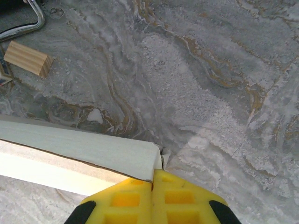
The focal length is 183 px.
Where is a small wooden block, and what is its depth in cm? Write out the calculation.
Position in the image: (28, 58)
Edge pixels: (24, 69), (33, 49)
Apparent size = √((33 - 24)² + (69 - 49)²) = 22 px
True size ≈ 3.0 cm
Depth = focal length · true size / apparent size = 183 · 3.0 / 22 = 25.0 cm
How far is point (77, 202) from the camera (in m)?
0.233
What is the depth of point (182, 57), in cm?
23.0
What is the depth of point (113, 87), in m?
0.238
